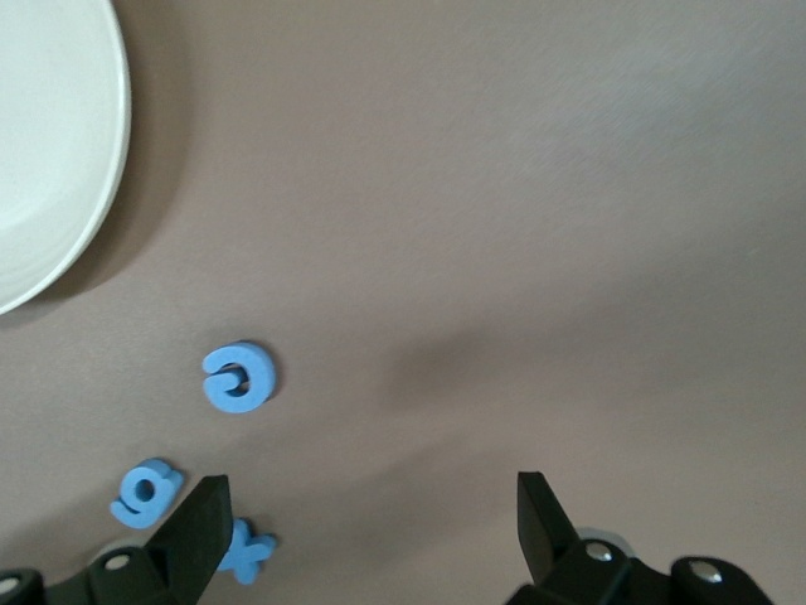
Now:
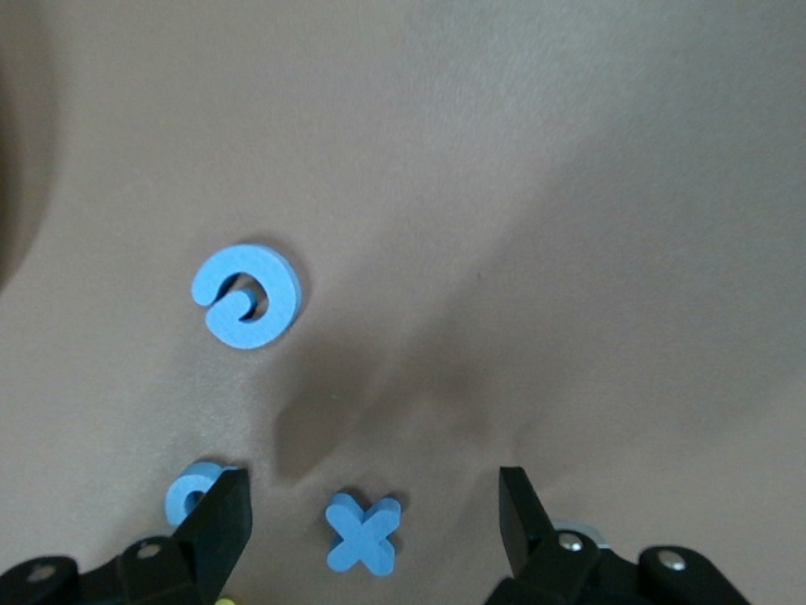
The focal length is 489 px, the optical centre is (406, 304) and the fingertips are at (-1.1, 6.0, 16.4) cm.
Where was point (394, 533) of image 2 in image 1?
[262, 561]
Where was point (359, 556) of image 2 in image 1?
[233, 566]
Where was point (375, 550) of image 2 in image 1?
[245, 566]
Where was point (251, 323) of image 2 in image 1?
[232, 396]
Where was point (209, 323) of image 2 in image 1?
[205, 385]
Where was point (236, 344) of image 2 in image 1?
[217, 405]
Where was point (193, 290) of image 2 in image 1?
[203, 362]
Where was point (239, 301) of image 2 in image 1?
[230, 380]
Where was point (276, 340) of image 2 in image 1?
[246, 413]
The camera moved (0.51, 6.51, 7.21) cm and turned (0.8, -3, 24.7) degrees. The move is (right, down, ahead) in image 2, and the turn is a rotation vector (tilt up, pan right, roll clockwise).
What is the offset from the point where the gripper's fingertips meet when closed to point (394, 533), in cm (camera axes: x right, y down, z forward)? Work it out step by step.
Same point in image 1: (262, 561)
Lens distortion: small
With the camera's turn undone = (262, 561) rotated by (-0.8, 3, -24.7) degrees = (409, 599)
Parallax in y = 599 − 533 = 66 px
Pixels from centre = 599 − 304 = 295 px
Depth = (focal length × move down − pixels from centre × move ahead) ÷ parallax = (489 × 6.51 − 295 × 7.21) ÷ 66 = (3183.39 − 2126.95) ÷ 66 = 1056.44 ÷ 66 = 16.0 cm
Right of the camera = (x − centre x) × depth ÷ focal length = (394 − 406) × 16.0 ÷ 489 = -0.4 cm
Down from the camera = (y − centre y) × depth ÷ focal length = (533 − 304) × 16.0 ÷ 489 = 7.5 cm
Offset = (right, down, depth) − fingertips = (-0.4, 7.5, 16.0) − (-1.1, 6.0, 16.4) = (0.7, 1.5, -0.4) cm
Between the fingers? maybe
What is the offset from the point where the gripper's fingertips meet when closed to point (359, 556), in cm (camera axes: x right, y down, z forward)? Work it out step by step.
Same point in image 1: (233, 566)
Lens distortion: small
With the camera's turn undone = (233, 566) rotated by (-0.8, 3, -24.7) degrees = (385, 615)
Parallax in y = 615 − 556 = 59 px
Pixels from centre = 615 − 304 = 311 px
Depth = (focal length × move down − pixels from centre × move ahead) ÷ parallax = (489 × 6.51 − 311 × 7.21) ÷ 59 = (3183.39 − 2242.31) ÷ 59 = 941.08 ÷ 59 = 16.0 cm
Right of the camera = (x − centre x) × depth ÷ focal length = (359 − 406) × 16.0 ÷ 489 = -1.5 cm
Down from the camera = (y − centre y) × depth ÷ focal length = (556 − 304) × 16.0 ÷ 489 = 8.2 cm
Offset = (right, down, depth) − fingertips = (-1.5, 8.2, 16.0) − (-1.1, 6.0, 16.4) = (-0.4, 2.2, -0.4) cm
Between the fingers? no
